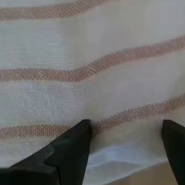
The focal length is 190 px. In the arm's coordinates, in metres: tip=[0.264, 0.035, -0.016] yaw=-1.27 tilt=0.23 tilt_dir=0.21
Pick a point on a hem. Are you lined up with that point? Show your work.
Hem: pixel (116, 160)
Spot straight below the gripper: (127, 131)
Offset right in the picture ≈ -0.006 m
Offset up in the picture ≈ -0.017 m
Picture right, in the arm's axes = (cos(yaw), sin(yaw)) = (cos(-1.27), sin(-1.27)) = (0.296, -0.955)
Picture up, in the arm's axes = (-sin(yaw), cos(yaw)) = (0.955, 0.296)
Move = offset right × picture right + offset up × picture up = -0.006 × (0.296, -0.955) + (-0.017) × (0.955, 0.296) = (-0.018, 0.001) m
Target = tip + move = (0.264, 0.035) + (-0.018, 0.001) = (0.246, 0.036) m
Length of the move = √((-0.018)² + 0.001²) = 0.018 m
Lined up (within 0.02 m)? 0.018 < 0.02, so yes
